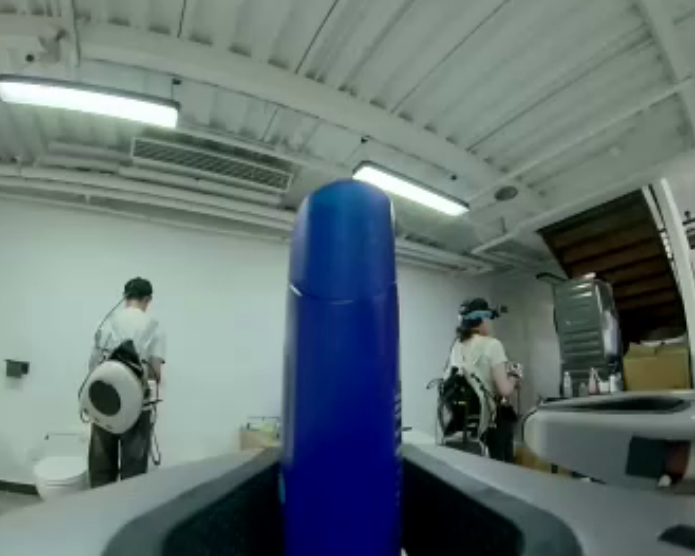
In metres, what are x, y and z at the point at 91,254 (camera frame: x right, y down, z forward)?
(-2.222, -0.225, 2.313)

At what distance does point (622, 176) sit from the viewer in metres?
2.38

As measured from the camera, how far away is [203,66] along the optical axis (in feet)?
4.86

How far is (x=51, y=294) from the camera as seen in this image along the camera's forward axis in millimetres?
2053

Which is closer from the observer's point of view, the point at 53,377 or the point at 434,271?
the point at 53,377

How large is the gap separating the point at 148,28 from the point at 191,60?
0.34m

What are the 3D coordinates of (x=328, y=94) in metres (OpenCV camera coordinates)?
(-0.115, -1.173, 1.873)

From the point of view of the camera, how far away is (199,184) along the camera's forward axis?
244.4cm

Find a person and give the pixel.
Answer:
[138, 330]

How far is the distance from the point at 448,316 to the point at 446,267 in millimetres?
692

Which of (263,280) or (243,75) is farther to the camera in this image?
(263,280)

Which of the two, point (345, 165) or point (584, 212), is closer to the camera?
point (345, 165)

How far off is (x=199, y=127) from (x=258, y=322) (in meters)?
1.78

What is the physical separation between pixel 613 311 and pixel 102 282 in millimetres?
4907

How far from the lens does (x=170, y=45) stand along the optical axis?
1.40 metres

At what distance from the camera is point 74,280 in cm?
218.9

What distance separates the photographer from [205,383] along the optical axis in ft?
8.41

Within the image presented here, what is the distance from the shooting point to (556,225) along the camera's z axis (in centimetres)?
343.0
